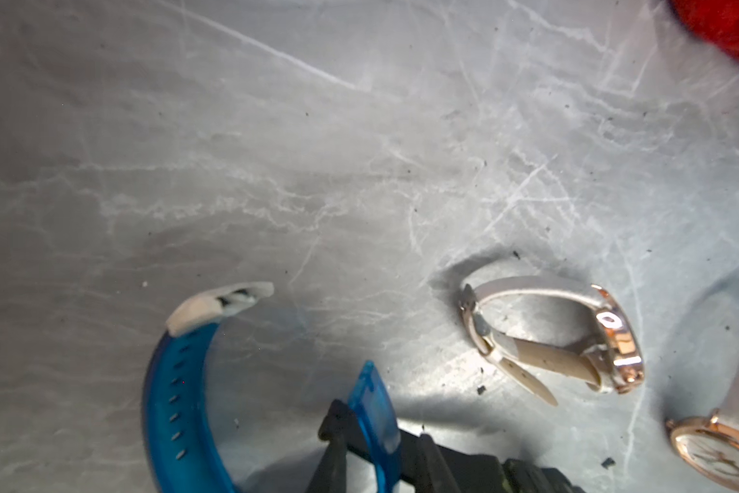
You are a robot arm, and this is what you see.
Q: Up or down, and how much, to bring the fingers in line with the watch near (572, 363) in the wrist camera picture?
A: 0.4 cm up
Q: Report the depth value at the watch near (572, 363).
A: 12.1 cm
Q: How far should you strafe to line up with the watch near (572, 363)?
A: 7.0 cm right
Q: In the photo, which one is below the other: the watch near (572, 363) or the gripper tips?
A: the gripper tips
